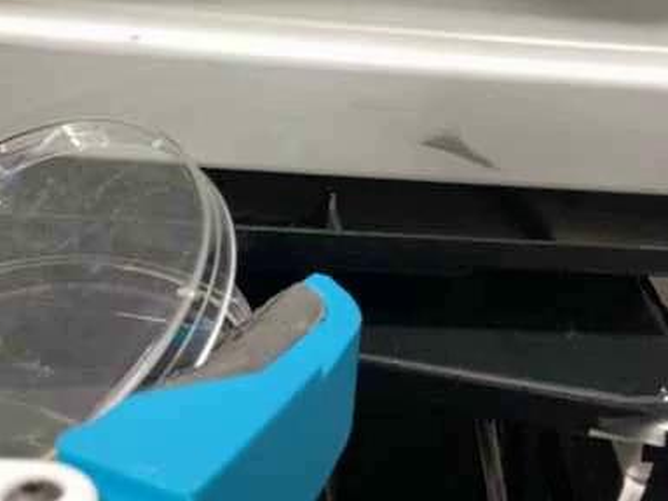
Q: If I drew a straight line from the point at column 614, row 283 to the point at column 466, row 67, how long would it be?
1) 10.3 centimeters
2) 16.2 centimeters
A: 1)
Q: Looking at this photo, what's the depth of the point at column 614, row 283?
1) 50.9 centimeters
2) 27.1 centimeters
3) 14.5 centimeters
4) 95.5 centimeters
A: 2)
Q: How much distance separates the camera from the point at column 543, row 156?
1) 45.3 centimeters
2) 22.5 centimeters
A: 2)
